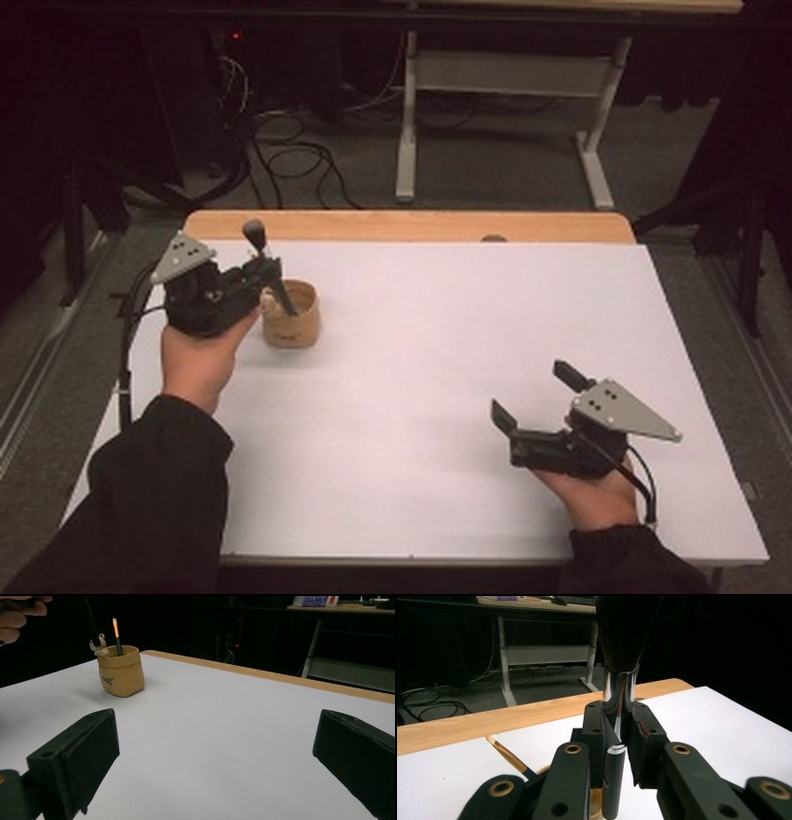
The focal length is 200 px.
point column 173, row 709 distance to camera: 13 inches
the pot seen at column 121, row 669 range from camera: 14 inches
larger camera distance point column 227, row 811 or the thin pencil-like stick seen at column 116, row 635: the thin pencil-like stick seen at column 116, row 635
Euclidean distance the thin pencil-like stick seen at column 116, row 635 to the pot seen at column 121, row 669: 3 inches
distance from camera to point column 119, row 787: 8 inches
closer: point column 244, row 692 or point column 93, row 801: point column 93, row 801
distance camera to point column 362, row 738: 3 inches
